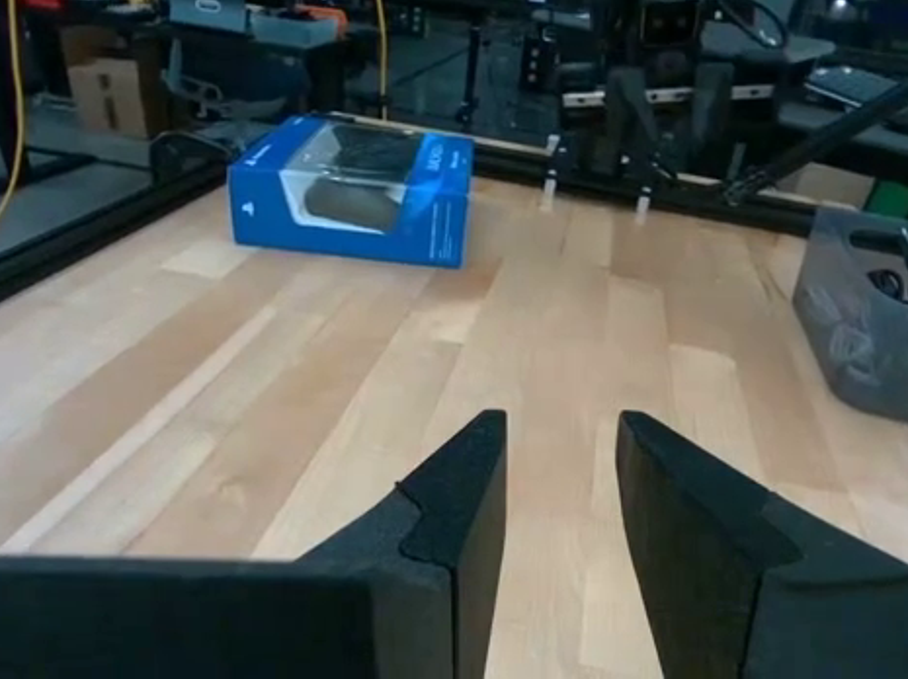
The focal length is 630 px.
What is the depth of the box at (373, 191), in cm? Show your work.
Actual size ≈ 18.6 cm
Endpoints: (229, 175), (467, 202)
Size in the image = sqrt((467 - 229)^2 + (202 - 175)^2) = 240 px
Depth = focal length * actual size / size in the image = 630 * 18.6 / 240 = 48.8 cm
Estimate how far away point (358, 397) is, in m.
0.370
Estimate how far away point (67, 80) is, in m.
3.357
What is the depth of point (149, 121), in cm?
315.9
